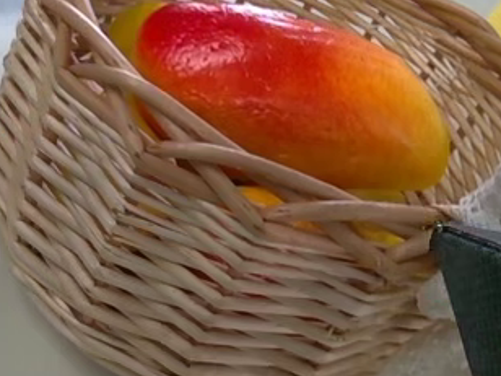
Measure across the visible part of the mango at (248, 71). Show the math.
Actual span: about 12.5 cm
Opposite edges: (116, 20), (448, 149)
Apparent span = sqrt((448 - 116)^2 + (149 - 20)^2) = 356 px
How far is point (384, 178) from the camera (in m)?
0.21
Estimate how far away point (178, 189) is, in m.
0.16
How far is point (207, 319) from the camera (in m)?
0.18
